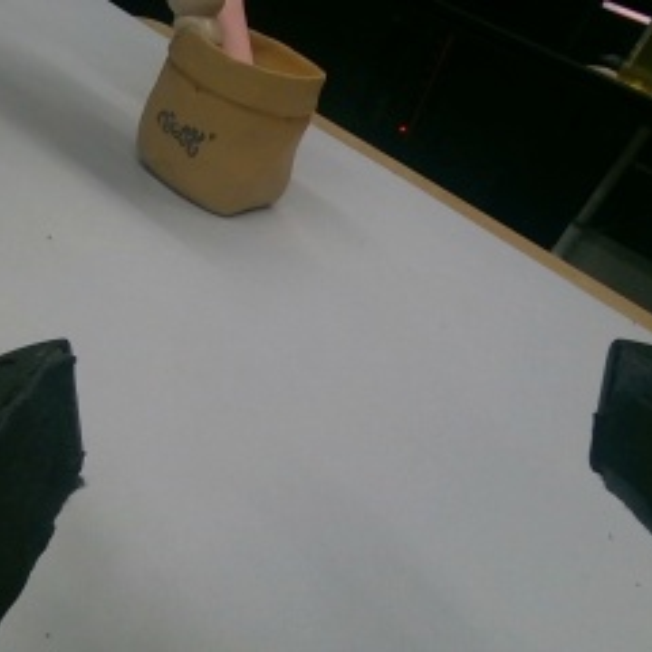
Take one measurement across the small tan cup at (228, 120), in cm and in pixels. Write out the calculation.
Physical size ≈ 7.7 cm
Endpoints: (153, 92), (296, 145)
Size in pixels = √((296 − 153)² + (145 − 92)²) = 153 px
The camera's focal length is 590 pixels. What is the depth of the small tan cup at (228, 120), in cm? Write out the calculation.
Distance = focal length × physical size ÷ size in pixels = 590 × 7.7 ÷ 153 = 29.7 cm
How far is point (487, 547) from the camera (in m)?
0.188
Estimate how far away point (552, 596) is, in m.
0.181
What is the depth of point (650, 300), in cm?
155.8
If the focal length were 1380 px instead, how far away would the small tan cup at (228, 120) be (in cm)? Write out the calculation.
Distance = focal length × physical size ÷ size in pixels = 1380 × 7.7 ÷ 153 = 69.5 cm
